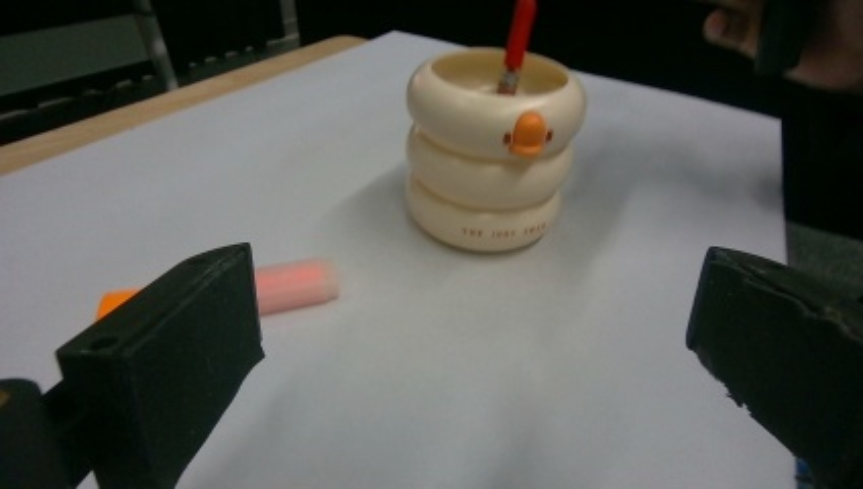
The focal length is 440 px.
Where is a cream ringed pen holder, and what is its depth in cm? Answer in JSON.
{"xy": [489, 139], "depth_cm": 22.3}
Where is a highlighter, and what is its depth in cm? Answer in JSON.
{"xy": [296, 284], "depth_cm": 23.4}
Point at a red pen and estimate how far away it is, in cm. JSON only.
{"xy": [515, 62], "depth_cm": 26.0}
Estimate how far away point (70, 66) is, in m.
1.411
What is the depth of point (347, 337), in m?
0.225
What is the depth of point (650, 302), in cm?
25.4
